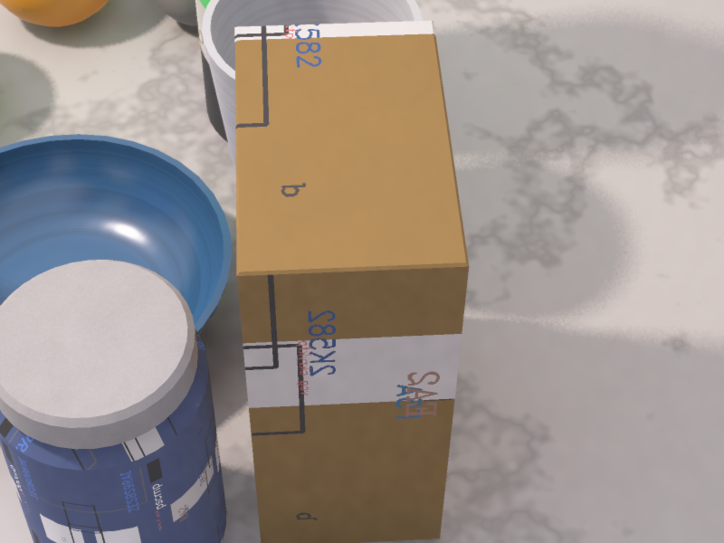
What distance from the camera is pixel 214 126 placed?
0.632 meters

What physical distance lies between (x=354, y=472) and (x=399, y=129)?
0.118m

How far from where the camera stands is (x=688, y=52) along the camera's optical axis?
67.1 cm

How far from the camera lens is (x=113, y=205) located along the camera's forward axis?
0.589m

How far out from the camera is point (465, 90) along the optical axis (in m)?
0.652

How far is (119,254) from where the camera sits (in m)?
0.581

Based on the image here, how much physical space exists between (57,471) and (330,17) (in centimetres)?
22.3

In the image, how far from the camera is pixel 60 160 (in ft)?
1.928

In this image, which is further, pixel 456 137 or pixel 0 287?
pixel 456 137

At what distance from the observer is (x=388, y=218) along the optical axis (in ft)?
1.301

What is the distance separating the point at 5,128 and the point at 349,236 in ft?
0.961

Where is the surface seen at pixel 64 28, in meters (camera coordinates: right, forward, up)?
(-0.143, 0.677, 0.116)

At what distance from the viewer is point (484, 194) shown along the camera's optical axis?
61.1cm

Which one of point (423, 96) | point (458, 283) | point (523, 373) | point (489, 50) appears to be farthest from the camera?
point (489, 50)

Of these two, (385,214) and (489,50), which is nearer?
(385,214)

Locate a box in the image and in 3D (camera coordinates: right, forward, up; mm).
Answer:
[347,278], at (-4, 387, -2)

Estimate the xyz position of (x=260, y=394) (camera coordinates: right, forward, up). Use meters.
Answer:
(-0.031, 0.427, -0.037)

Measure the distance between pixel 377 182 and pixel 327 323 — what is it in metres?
0.043
